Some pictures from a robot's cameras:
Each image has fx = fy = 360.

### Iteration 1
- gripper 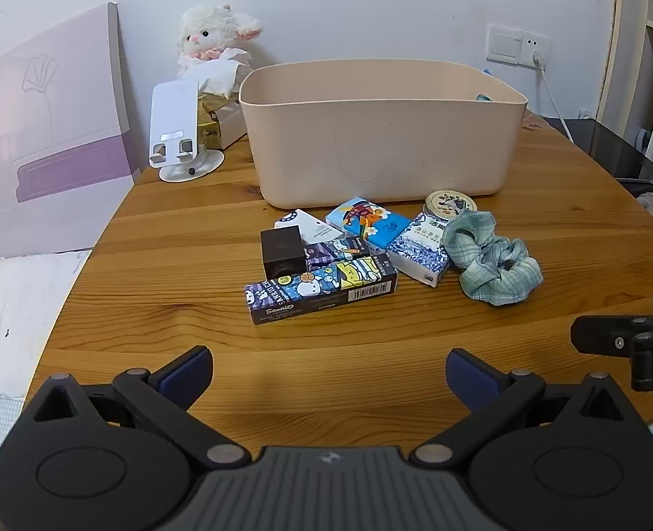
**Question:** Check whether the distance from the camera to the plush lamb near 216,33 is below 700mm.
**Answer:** Yes.

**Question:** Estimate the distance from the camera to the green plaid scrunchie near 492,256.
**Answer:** It's about 274mm away.


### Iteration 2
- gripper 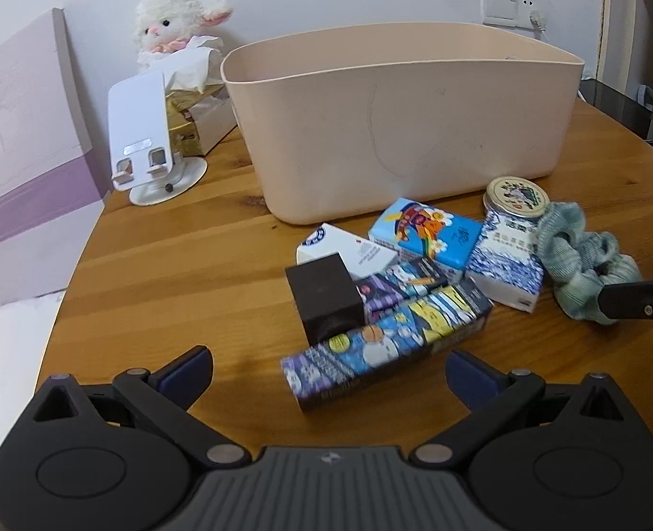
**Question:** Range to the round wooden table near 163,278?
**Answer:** Close to 251mm.

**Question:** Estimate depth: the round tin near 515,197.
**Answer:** 235mm.


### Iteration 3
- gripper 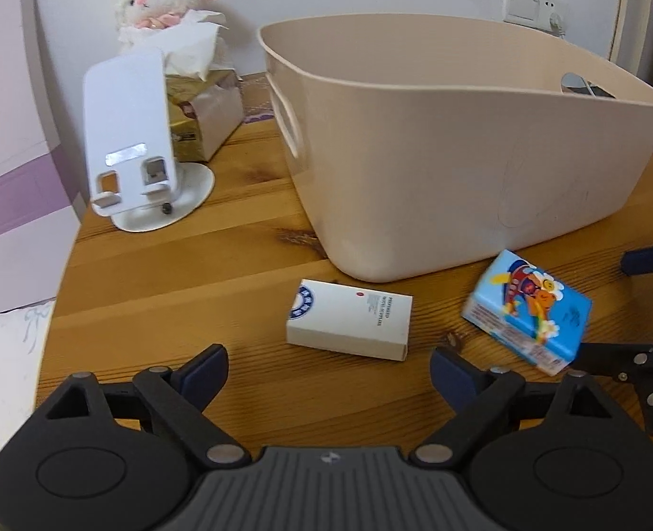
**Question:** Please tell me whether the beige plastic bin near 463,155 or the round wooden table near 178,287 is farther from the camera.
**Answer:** The round wooden table, it's more distant.

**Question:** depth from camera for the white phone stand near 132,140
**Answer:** 206mm from the camera.

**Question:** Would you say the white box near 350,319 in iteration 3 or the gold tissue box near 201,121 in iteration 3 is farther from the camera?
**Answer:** The farther one is the gold tissue box.


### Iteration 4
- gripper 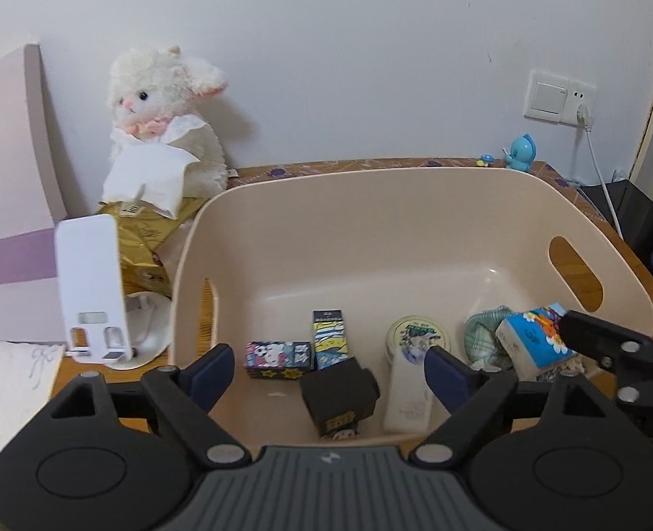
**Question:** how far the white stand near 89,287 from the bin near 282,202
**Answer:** Around 172mm, point to point.

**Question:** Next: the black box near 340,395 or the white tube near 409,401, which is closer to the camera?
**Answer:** I'd say the black box.

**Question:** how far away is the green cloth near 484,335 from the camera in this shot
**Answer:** Somewhere near 253mm.

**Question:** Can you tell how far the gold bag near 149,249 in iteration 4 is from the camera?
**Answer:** The depth is 305mm.

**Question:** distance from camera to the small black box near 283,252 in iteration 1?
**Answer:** The small black box near 283,252 in iteration 1 sits about 268mm away.

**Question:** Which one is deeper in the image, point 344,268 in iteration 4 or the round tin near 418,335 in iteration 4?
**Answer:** Point 344,268 in iteration 4 is further away.

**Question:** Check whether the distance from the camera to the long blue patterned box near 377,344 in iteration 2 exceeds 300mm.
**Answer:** No.

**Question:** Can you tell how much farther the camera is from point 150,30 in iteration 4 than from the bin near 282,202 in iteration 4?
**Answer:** Just about 88mm.

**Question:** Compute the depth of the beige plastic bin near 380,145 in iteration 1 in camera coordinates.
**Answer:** That's 300mm.

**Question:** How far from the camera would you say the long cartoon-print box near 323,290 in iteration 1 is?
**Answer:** 250mm.

